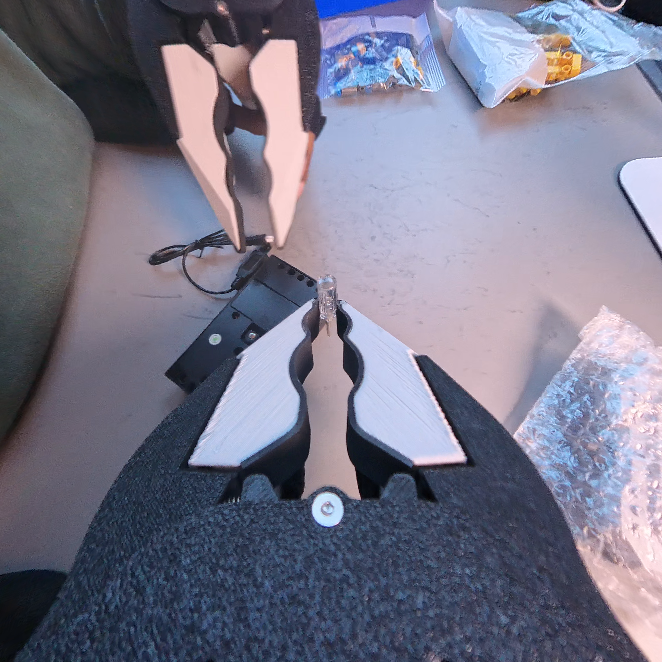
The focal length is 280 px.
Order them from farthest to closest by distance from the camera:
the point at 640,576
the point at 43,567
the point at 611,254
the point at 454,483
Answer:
1. the point at 611,254
2. the point at 43,567
3. the point at 640,576
4. the point at 454,483

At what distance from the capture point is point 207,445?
6.7cm

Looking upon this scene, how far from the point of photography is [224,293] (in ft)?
0.697

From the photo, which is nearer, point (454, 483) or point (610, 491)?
point (454, 483)

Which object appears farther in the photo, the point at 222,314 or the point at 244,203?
the point at 244,203

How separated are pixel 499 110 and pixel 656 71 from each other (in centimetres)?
19.9

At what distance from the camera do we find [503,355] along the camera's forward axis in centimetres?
19.6

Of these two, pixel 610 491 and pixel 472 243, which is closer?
pixel 610 491

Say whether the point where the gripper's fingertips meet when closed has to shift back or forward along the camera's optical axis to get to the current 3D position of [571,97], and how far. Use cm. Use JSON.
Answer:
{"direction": "forward", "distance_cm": 14.0}

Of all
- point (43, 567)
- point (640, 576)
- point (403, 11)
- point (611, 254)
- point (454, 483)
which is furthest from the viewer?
point (403, 11)

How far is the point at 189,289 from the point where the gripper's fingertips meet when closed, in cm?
12.6

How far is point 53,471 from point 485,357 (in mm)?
287

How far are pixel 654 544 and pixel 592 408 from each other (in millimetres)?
62

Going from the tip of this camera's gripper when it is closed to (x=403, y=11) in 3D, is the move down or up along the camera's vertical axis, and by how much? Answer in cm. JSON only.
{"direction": "up", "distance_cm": 38.6}

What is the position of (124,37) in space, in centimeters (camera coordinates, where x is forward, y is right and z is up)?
(22.1, -16.4, 23.3)

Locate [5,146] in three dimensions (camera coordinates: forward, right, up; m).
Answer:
(0.185, -0.217, 0.123)

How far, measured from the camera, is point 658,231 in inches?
9.01

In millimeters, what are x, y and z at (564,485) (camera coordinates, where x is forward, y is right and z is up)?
(151, 127, -84)

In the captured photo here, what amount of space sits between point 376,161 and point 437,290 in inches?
5.58

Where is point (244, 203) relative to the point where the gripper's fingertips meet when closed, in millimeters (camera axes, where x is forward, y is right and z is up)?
(91, -75, 98)

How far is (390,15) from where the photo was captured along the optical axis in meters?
0.344

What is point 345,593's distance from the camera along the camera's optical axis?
0.042 m

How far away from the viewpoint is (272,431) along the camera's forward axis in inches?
2.76

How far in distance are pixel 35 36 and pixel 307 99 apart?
0.273m

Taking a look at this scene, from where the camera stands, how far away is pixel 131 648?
37mm

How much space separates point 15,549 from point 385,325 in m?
0.256

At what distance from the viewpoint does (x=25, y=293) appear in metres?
0.175
